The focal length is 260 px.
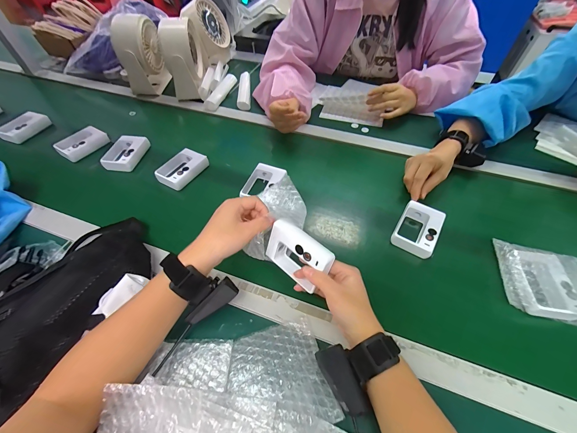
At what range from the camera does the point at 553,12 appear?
1.686 m

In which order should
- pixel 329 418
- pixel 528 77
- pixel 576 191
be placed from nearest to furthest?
pixel 329 418
pixel 576 191
pixel 528 77

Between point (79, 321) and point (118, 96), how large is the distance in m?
0.760

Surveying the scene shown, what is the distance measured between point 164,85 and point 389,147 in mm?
665

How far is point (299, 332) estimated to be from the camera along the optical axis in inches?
13.90

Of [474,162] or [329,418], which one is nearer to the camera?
[329,418]

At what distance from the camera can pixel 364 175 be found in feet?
3.092

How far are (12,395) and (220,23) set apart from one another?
3.109 feet

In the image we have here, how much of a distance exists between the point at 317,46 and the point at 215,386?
83.2 cm

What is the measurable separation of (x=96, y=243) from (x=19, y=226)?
0.221 meters

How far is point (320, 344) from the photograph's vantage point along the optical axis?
0.348 meters

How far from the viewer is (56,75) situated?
808 mm

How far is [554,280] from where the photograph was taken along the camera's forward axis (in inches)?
14.69

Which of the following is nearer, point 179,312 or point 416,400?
point 416,400

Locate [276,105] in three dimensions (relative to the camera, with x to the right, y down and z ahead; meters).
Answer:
(-0.025, -0.240, 0.564)

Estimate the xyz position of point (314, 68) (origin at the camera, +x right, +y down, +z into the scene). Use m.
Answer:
(0.079, -0.460, 0.808)

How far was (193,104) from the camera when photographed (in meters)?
0.743

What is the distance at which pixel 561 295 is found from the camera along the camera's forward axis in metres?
0.361

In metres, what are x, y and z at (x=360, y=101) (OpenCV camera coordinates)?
(0.181, -0.290, 0.659)

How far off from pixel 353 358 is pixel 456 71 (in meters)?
0.728

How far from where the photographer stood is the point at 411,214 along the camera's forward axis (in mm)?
480

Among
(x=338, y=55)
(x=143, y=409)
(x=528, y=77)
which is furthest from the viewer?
(x=338, y=55)

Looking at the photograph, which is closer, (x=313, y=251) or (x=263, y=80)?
(x=313, y=251)
